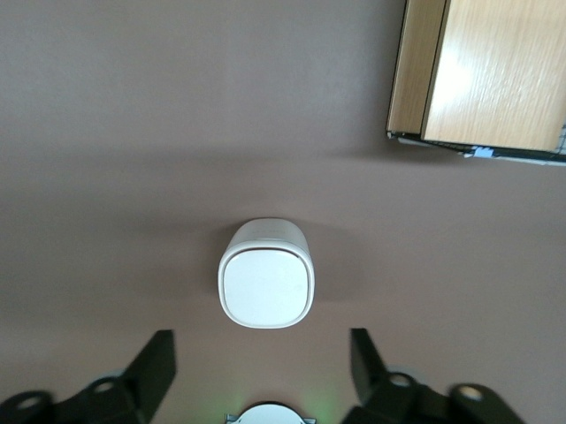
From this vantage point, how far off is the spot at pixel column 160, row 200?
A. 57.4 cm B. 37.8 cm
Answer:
A. 57.4 cm
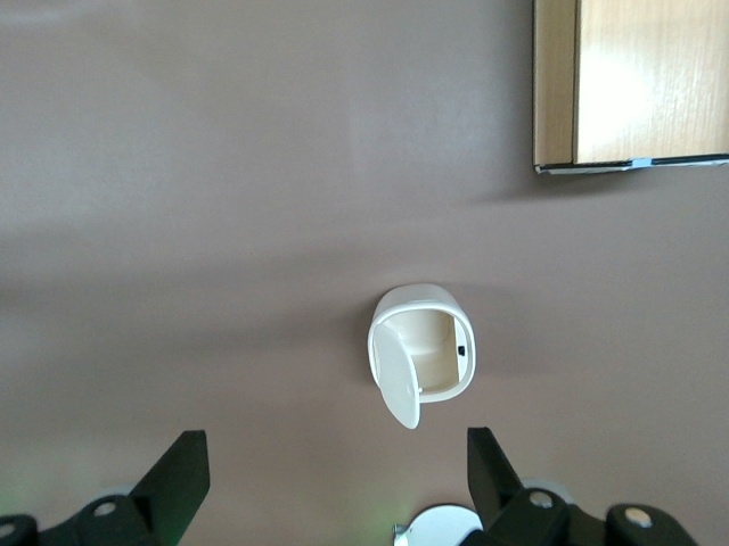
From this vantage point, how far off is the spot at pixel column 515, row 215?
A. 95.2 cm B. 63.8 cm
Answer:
B. 63.8 cm
